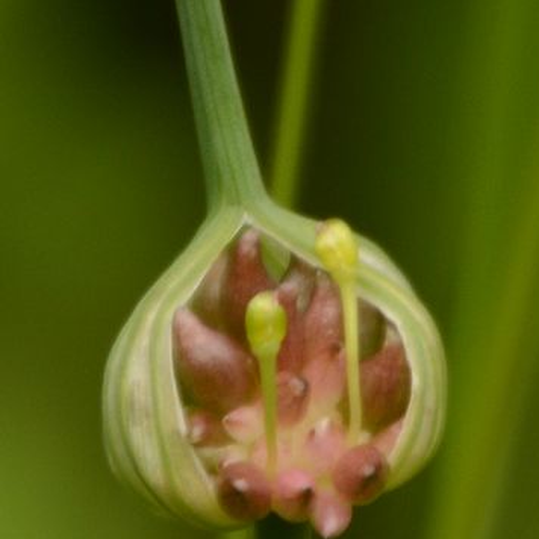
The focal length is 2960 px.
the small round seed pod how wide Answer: About 0.015 metres
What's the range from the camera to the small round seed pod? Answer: About 0.130 metres
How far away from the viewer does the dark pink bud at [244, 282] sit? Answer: About 0.130 metres
